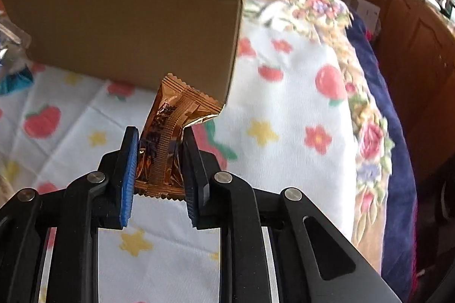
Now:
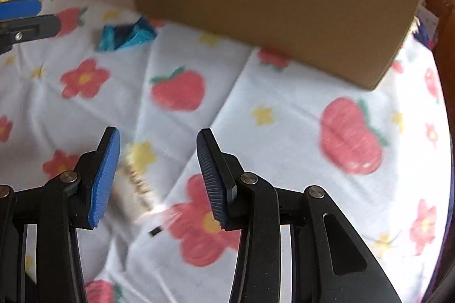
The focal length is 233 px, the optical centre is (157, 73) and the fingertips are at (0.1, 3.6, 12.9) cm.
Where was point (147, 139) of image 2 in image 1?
[16, 159]
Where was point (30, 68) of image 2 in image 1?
out of view
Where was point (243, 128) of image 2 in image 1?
[80, 149]
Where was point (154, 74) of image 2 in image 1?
[28, 111]
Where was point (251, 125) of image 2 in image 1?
[86, 147]
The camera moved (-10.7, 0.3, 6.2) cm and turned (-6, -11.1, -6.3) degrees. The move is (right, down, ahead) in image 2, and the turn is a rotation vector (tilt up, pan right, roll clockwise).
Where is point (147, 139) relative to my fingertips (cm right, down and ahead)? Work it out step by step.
In image 1: (16, 159)
Lens distortion: too large to triangulate
Depth by eye ≈ 17.5 cm
Right of the camera ≈ -0.8 cm
Down from the camera ≈ 5.1 cm
From the fingertips = (right, down, depth) - fingertips = (-0.8, 5.1, 17.5) - (0.1, 3.6, 12.9) = (-0.9, 1.5, 4.6) cm
Between the fingers? no
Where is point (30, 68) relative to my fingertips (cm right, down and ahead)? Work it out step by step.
In image 1: out of view, so can't triangulate
Depth by eye ≈ 25.7 cm
Right of the camera ≈ -15.7 cm
Down from the camera ≈ -0.6 cm
From the fingertips = (right, down, depth) - fingertips = (-15.7, -0.6, 25.7) - (0.1, 3.6, 12.9) = (-15.8, -4.2, 12.8) cm
Between the fingers? no
